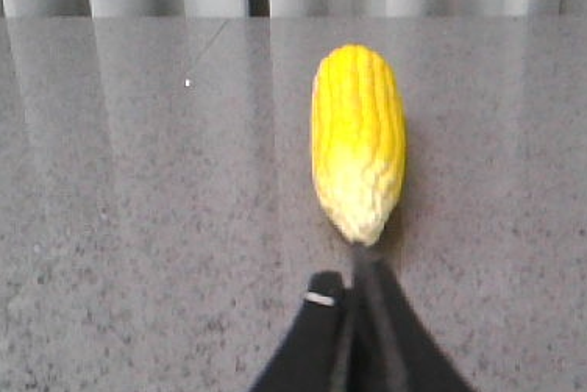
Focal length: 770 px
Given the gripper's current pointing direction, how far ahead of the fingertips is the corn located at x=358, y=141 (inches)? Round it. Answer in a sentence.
Moving straight along its axis, the tool tip reaches the level of the corn located at x=358, y=141 after 9 in.

